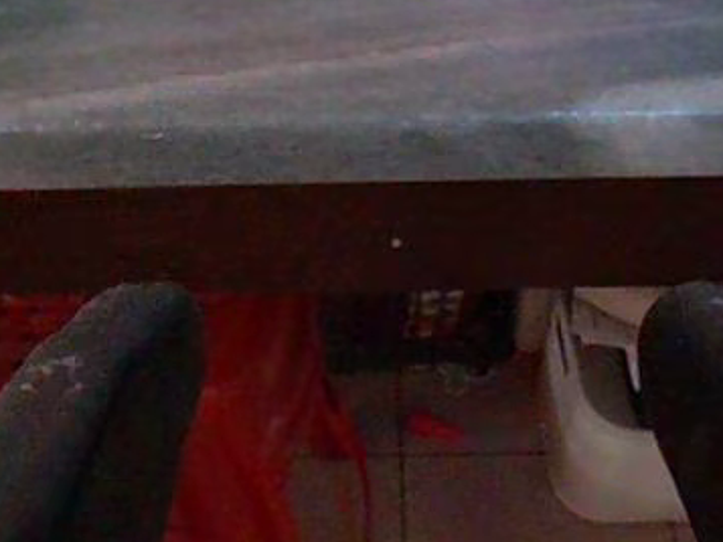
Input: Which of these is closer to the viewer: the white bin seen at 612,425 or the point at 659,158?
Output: The point at 659,158
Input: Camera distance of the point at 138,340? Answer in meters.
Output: ~0.082 m
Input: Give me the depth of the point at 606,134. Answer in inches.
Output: ~6.8 in
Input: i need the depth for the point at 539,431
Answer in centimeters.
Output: ~92.5 cm
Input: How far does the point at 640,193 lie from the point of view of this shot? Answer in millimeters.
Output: ~184 mm
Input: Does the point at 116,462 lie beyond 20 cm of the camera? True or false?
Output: False
